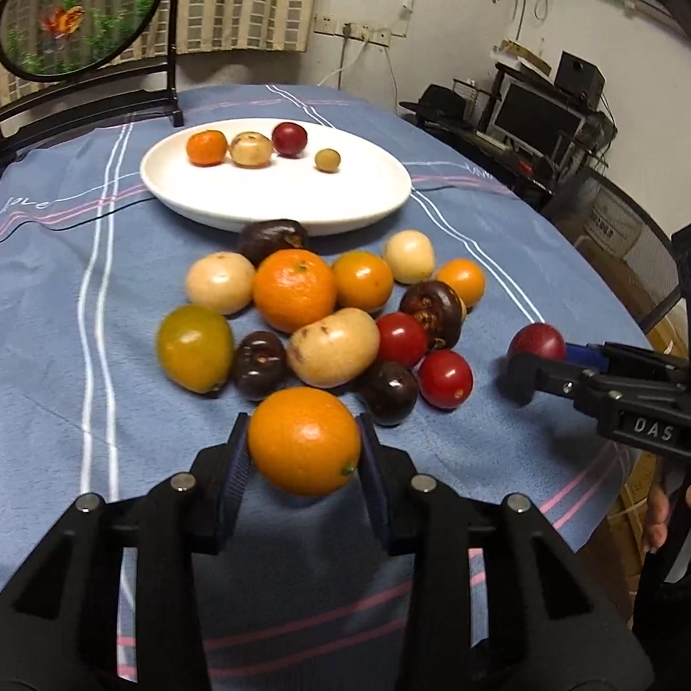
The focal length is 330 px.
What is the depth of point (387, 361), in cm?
15.3
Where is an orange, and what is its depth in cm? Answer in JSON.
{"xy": [303, 435], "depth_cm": 9.5}
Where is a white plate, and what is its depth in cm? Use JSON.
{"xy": [371, 183], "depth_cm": 30.4}
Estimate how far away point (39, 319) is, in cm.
16.3
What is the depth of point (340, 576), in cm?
10.3
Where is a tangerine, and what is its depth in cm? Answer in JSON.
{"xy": [205, 147], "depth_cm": 27.9}
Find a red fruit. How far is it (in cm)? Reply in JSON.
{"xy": [445, 377], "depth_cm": 15.1}
